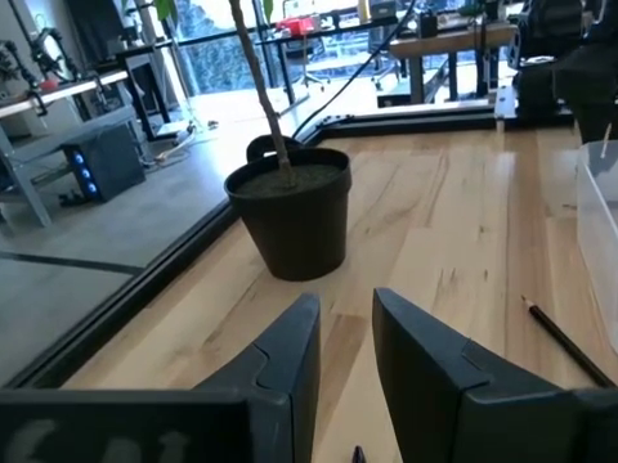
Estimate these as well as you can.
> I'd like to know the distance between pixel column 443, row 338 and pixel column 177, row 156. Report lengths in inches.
Roughly 166.5 inches in a straight line.
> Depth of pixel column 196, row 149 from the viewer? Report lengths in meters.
Approximately 4.134 meters.
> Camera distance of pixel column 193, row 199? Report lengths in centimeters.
296.6 centimeters or so.
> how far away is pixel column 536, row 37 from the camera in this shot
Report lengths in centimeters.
58.0 centimeters or so.
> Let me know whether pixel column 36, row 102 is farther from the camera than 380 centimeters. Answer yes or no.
no
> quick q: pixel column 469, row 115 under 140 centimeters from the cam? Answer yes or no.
yes
